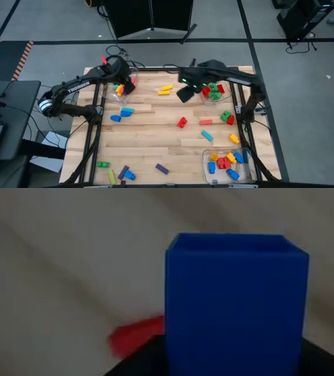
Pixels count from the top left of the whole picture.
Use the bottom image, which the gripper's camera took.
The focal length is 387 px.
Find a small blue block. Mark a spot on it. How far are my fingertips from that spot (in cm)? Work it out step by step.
Where the fingertips would meet: pixel (228, 349), depth ≈ 10.9 cm
Small blue block: pixel (231, 351), depth ≈ 8.9 cm
Forward = object depth − fingertip depth = 8.9 − 10.9 = -2.0 cm
Right of the fingertips ≈ -0.1 cm
Down from the fingertips ≈ -0.3 cm
Straight-line distance = √(forward² + right² + down²) = √((-2.0)² + (-0.1)² + (-0.3)²) = 2.0 cm
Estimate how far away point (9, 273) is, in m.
0.383
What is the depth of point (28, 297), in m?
0.384
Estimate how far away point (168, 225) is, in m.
0.365
